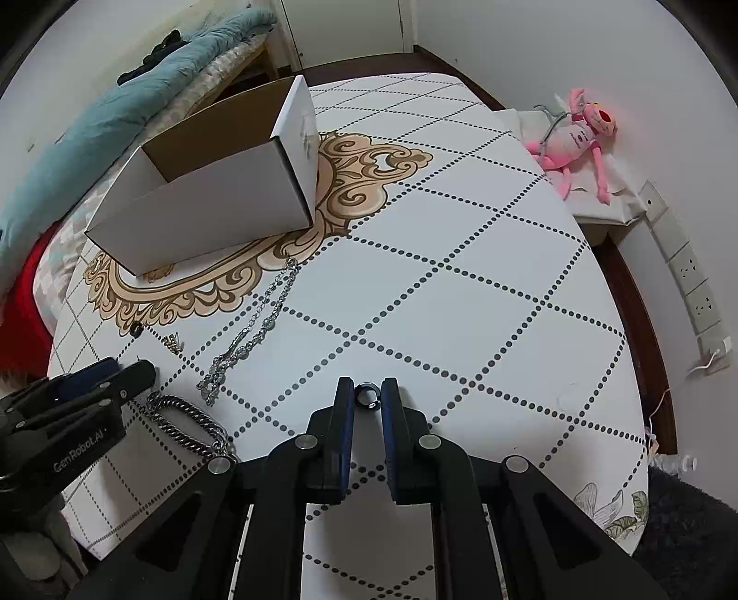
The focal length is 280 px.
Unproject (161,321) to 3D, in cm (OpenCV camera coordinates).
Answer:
(-14.4, 0.5, 16.3)

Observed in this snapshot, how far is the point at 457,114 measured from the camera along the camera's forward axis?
0.22m

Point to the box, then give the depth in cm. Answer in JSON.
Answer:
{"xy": [208, 217], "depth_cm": 14.9}

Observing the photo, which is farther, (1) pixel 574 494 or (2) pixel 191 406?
(2) pixel 191 406

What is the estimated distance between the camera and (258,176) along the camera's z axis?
13.0cm

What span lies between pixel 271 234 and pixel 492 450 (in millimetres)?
177

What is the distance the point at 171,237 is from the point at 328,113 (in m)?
0.20

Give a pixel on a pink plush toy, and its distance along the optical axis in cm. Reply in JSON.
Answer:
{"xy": [581, 139], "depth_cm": 41.6}

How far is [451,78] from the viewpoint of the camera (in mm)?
264

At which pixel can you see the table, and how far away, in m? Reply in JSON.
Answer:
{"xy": [461, 300], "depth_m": 0.140}

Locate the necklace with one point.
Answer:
(258,333)

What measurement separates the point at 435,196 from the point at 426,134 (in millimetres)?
83

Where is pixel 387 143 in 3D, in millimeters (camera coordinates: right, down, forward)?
(17, -140, 204)

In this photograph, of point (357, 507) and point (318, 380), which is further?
point (318, 380)

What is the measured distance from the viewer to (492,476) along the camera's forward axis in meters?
0.06

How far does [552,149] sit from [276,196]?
26.57 inches

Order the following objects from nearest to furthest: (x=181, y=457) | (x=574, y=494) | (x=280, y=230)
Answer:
(x=574, y=494), (x=181, y=457), (x=280, y=230)

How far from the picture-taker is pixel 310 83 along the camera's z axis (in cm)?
129.1

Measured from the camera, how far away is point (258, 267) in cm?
16.7

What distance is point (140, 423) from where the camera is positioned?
0.13 meters

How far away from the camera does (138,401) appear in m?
0.14
